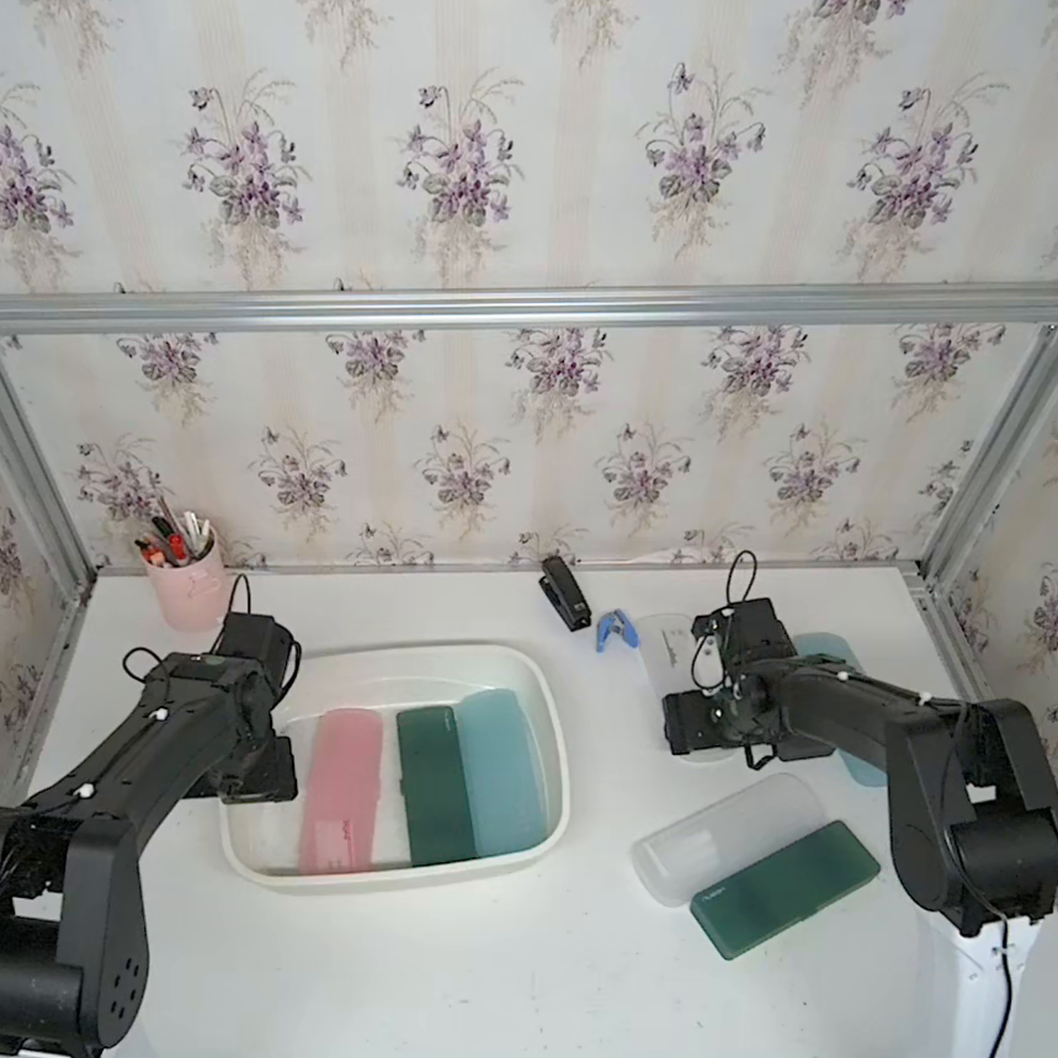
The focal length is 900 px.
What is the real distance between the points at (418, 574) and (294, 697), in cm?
47.2
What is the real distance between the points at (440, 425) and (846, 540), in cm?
59.5
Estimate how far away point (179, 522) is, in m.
1.11
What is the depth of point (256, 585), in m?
1.25
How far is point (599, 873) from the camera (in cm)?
93.7
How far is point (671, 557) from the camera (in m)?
1.27
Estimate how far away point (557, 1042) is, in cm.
83.9
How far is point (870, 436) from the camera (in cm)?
114.4
